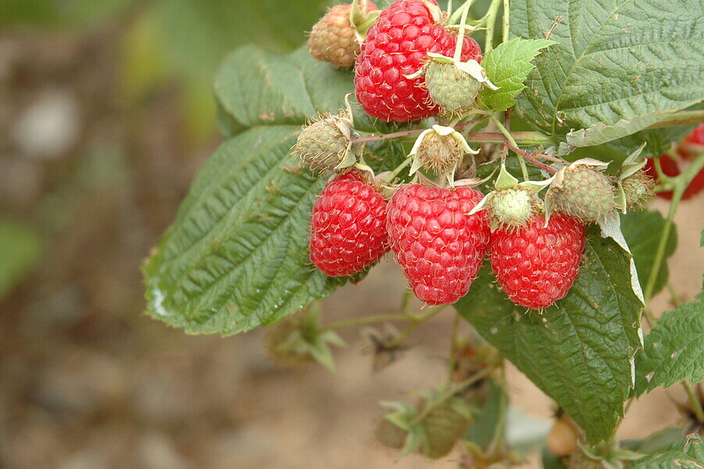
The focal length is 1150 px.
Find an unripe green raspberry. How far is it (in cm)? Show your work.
Position in the image: (337, 35)
Edge pixels: (323, 61), (366, 0)
Apparent size = √((366 − 323)² + (61 − 0)²) = 75 px
Actual size ≈ 1.4 cm
Depth = focal length × actual size / apparent size = 1150 × 1.4 / 75 = 21.5 cm
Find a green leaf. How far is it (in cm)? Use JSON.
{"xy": [648, 23], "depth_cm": 21.3}
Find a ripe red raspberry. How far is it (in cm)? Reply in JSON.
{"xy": [402, 60], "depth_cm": 20.6}
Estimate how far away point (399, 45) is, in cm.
20.7
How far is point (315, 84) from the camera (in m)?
0.241
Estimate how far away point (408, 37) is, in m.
0.207
